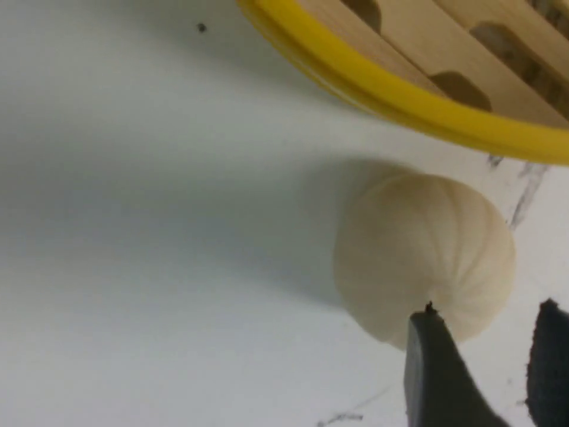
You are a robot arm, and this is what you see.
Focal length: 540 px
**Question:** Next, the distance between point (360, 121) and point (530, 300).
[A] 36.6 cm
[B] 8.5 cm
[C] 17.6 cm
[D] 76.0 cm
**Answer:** B

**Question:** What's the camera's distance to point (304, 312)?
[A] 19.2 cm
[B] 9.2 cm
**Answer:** A

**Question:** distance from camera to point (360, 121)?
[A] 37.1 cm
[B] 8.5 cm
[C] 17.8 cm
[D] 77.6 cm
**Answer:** C

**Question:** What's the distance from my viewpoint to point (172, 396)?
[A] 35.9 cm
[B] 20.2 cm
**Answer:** B

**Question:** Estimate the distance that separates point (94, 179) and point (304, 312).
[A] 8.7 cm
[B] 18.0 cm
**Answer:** A

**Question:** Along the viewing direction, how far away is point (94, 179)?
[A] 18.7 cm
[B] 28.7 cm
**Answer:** A

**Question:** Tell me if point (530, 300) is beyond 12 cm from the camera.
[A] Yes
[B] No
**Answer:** A

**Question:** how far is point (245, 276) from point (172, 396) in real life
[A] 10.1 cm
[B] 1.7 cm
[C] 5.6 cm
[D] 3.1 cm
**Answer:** C

